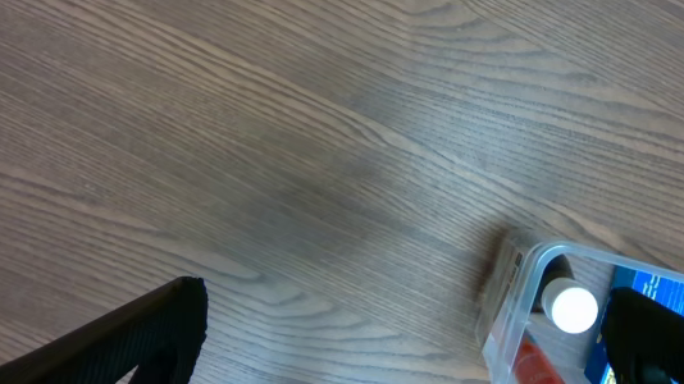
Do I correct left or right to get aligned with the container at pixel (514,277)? Right
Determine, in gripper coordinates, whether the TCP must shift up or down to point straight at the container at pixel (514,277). Down
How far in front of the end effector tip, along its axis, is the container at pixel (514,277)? 6.2 inches
